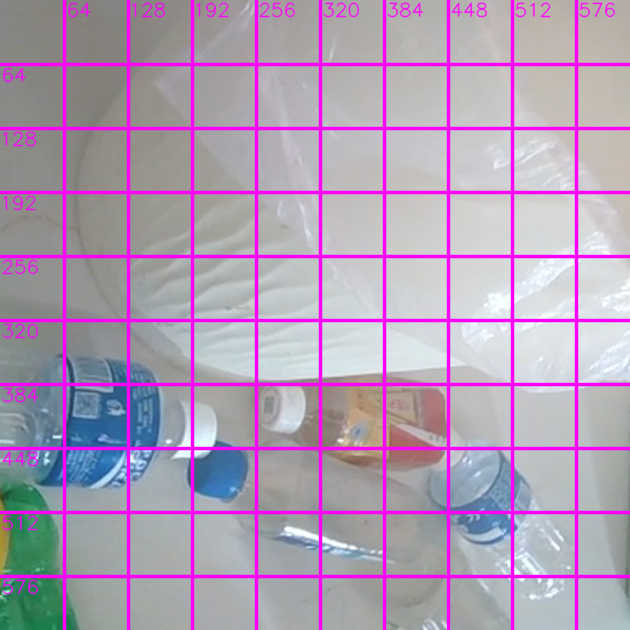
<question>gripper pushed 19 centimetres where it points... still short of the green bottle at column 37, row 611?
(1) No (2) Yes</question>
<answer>(1)</answer>
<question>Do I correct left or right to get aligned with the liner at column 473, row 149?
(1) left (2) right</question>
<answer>(2)</answer>
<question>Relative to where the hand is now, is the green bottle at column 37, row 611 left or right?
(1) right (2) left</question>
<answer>(2)</answer>
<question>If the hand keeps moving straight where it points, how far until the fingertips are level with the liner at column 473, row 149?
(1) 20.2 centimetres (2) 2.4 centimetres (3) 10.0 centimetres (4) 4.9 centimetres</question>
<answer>(3)</answer>
